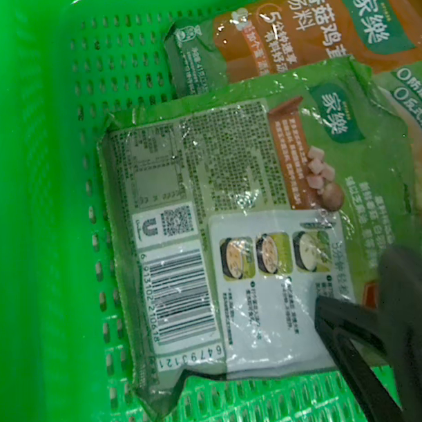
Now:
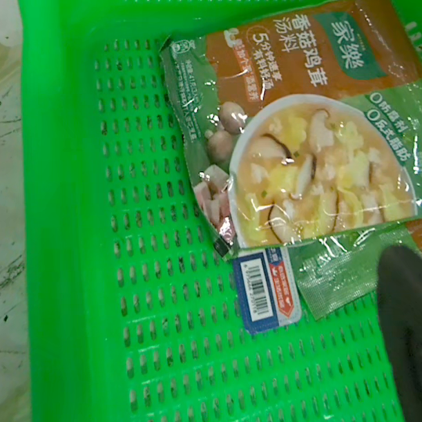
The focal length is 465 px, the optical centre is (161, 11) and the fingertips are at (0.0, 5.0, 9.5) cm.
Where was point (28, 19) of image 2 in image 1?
out of view
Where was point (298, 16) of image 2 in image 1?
out of view
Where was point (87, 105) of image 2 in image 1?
[61, 89]
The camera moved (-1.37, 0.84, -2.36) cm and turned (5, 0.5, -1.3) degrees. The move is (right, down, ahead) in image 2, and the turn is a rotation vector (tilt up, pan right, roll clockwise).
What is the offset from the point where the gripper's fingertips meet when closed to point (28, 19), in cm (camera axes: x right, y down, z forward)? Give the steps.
Same point in image 1: out of view, so can't triangulate
Estimated depth ≈ 17.4 cm
Right of the camera = (x - centre x) · depth / focal length = (28 - 161) · 17.4 / 465 = -5.0 cm
Down from the camera = (y - centre y) · depth / focal length = (19 - 11) · 17.4 / 465 = 0.3 cm
From the fingertips = (right, down, depth) - fingertips = (-5.0, 0.3, 17.4) - (0.0, 5.0, 9.5) = (-5.0, -4.7, 7.9) cm
Between the fingers? no
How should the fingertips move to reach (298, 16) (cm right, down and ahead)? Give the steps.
Same point in image 1: out of view, so can't triangulate
Estimated depth ≈ 29.0 cm
Right of the camera = (x - centre x) · depth / focal length = (298 - 161) · 29.0 / 465 = 8.5 cm
Down from the camera = (y - centre y) · depth / focal length = (16 - 11) · 29.0 / 465 = 0.3 cm
From the fingertips = (right, down, depth) - fingertips = (8.5, 0.3, 29.0) - (0.0, 5.0, 9.5) = (8.5, -4.7, 19.5) cm
Between the fingers? no
